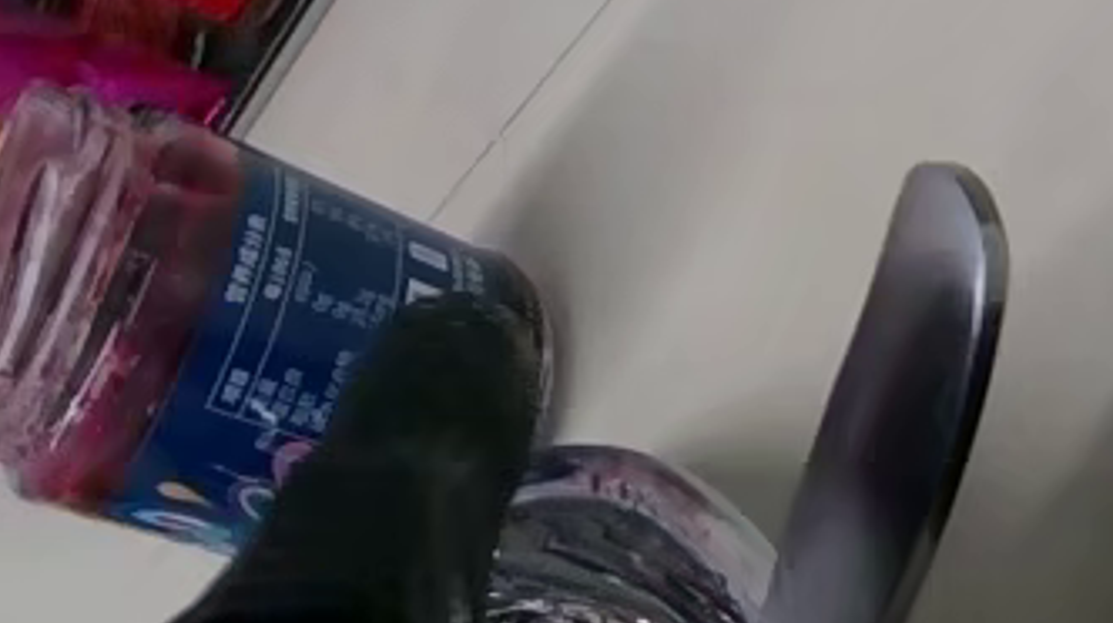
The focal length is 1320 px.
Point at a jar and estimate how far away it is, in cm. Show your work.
Location: (152, 309)
Endpoints: (141, 524), (293, 170)
Size in the image = sqrt((293 - 141)^2 + (524 - 170)^2) = 385 px
Actual size: about 5.5 cm
Depth = focal length * actual size / size in the image = 1320 * 5.5 / 385 = 18.9 cm
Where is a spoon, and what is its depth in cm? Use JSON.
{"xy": [896, 433], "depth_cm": 8.2}
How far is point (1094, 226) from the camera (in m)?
0.131
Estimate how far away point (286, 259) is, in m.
0.187
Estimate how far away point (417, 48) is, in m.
0.336
